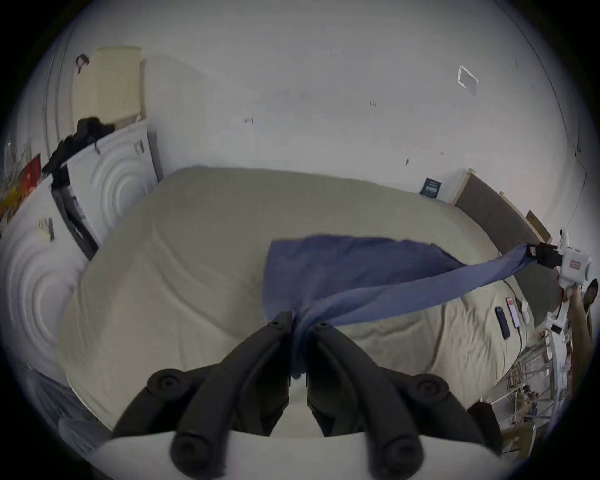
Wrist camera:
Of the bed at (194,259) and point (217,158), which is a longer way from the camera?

point (217,158)

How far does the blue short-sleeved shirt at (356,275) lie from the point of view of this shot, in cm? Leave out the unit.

41.8

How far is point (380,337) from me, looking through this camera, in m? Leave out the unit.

0.331

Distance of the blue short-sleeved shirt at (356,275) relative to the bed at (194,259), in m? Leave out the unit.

0.416

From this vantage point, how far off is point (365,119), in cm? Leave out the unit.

78.2

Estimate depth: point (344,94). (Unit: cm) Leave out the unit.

69.1

